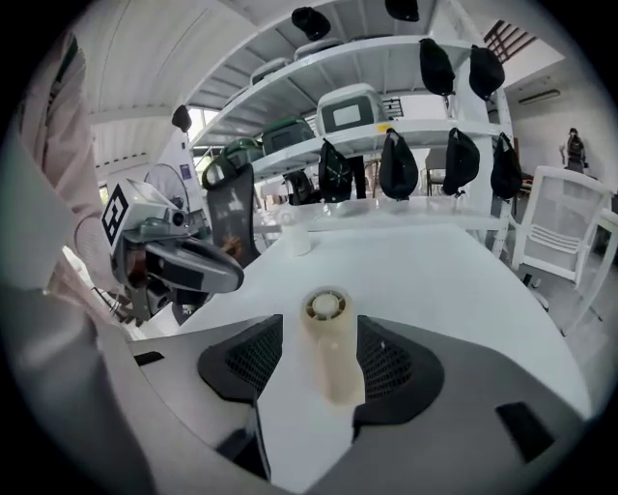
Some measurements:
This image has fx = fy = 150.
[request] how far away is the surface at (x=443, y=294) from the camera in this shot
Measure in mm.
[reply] Roughly 183 mm.
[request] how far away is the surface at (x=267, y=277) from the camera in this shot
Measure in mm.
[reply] Roughly 344 mm.
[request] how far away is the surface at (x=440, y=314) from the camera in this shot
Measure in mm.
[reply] Roughly 156 mm.
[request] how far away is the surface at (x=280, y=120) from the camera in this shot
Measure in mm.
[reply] Roughly 666 mm.
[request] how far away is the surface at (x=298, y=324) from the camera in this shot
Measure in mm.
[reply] Roughly 208 mm.
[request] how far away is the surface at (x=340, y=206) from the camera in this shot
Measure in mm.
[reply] Roughly 999 mm.
